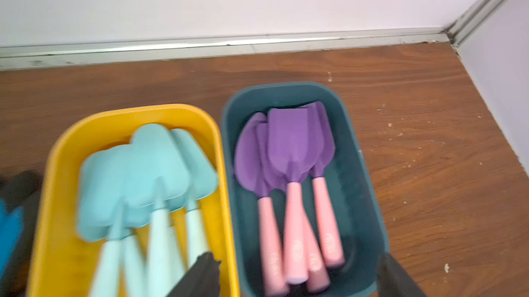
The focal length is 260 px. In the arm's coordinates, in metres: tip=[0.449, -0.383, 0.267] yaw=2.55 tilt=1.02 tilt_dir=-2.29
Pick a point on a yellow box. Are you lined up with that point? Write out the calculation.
Yellow box: pixel (56, 180)
Spot straight below the gripper: (249, 268)
Error right in the image ≈ -0.194 m
Error up in the image ≈ 0.066 m
Image right, in the arm's axes = (cos(yaw), sin(yaw)) = (cos(2.55), sin(2.55)) = (-0.830, 0.558)
Image up, in the arm's axes = (-sin(yaw), cos(yaw)) = (-0.558, -0.830)
Move = error right × image right + error up × image up = -0.194 × (-0.830, 0.558) + 0.066 × (-0.558, -0.830) = (0.124, -0.163) m
Goal = tip + move = (0.449, -0.383) + (0.124, -0.163) = (0.573, -0.546) m
Length of the move = √(0.124² + (-0.163)²) = 0.205 m
Lined up (within 0.02 m)? 0.205 ≥ 0.02, so no
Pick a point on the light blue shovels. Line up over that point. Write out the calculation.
Light blue shovels: pixel (148, 169)
Spot straight below the gripper: (249, 268)
Error right in the image ≈ -0.121 m
Error up in the image ≈ 0.087 m
Image right, in the arm's axes = (cos(yaw), sin(yaw)) = (cos(2.55), sin(2.55)) = (-0.830, 0.558)
Image up, in the arm's axes = (-sin(yaw), cos(yaw)) = (-0.558, -0.830)
Move = error right × image right + error up × image up = -0.121 × (-0.830, 0.558) + 0.087 × (-0.558, -0.830) = (0.052, -0.140) m
Goal = tip + move = (0.449, -0.383) + (0.052, -0.140) = (0.501, -0.523) m
Length of the move = √(0.052² + (-0.140)²) = 0.149 m
Lined up already (within 0.02 m)? 0.149 ≥ 0.02, so no
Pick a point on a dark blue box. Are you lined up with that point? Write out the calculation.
Dark blue box: pixel (356, 173)
Spot straight below the gripper: (249, 268)
Error right in the image ≈ 0.128 m
Error up in the image ≈ 0.102 m
Image right, in the arm's axes = (cos(yaw), sin(yaw)) = (cos(2.55), sin(2.55)) = (-0.830, 0.558)
Image up, in the arm's axes = (-sin(yaw), cos(yaw)) = (-0.558, -0.830)
Move = error right × image right + error up × image up = 0.128 × (-0.830, 0.558) + 0.102 × (-0.558, -0.830) = (-0.163, -0.013) m
Goal = tip + move = (0.449, -0.383) + (-0.163, -0.013) = (0.286, -0.396) m
Length of the move = √((-0.163)² + (-0.013)²) = 0.164 m
Lined up (within 0.02 m)? 0.164 ≥ 0.02, so no
